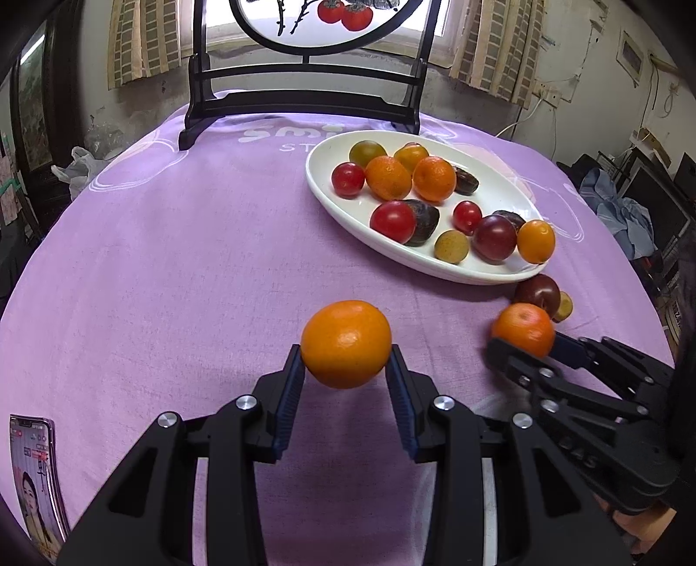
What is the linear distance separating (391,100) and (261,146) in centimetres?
82.2

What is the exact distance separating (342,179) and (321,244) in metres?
0.064

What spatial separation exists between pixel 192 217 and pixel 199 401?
0.158 meters

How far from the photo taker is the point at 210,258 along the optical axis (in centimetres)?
18.0

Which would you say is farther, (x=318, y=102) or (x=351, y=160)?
(x=318, y=102)

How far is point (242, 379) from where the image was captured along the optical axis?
0.133m

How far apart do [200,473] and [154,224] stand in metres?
0.204

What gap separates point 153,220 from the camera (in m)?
0.194

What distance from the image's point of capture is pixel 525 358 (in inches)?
4.68

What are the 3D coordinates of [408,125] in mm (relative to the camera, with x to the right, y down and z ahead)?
(98, -245, 344)

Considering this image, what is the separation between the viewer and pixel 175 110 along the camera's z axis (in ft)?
2.498

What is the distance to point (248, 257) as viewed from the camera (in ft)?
0.609

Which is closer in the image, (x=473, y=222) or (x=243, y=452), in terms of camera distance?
(x=243, y=452)

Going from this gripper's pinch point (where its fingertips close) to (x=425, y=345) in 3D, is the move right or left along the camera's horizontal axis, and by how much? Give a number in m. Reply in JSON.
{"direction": "right", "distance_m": 0.052}

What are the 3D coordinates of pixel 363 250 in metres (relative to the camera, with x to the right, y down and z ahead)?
(0.015, -0.028, 0.204)

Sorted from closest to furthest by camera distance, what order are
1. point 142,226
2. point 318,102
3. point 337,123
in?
point 142,226 → point 318,102 → point 337,123

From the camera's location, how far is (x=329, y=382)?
104 millimetres

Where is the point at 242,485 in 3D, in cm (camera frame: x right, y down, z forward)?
(-2.3, 4.6, 4.6)

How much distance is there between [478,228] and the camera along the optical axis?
195 millimetres

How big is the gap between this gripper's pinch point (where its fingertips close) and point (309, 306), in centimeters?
4.9

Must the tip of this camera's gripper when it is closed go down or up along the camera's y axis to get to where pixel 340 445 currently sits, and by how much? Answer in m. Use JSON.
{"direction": "down", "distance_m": 0.046}

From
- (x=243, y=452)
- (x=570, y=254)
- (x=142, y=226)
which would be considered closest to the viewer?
(x=243, y=452)

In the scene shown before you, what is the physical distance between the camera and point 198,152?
28.6 cm

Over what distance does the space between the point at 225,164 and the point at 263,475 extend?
297mm

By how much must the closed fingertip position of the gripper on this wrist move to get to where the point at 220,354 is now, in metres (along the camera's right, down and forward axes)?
(-0.071, 0.004, 0.009)

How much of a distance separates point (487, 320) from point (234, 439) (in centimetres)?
18.1

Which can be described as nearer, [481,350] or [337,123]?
[481,350]
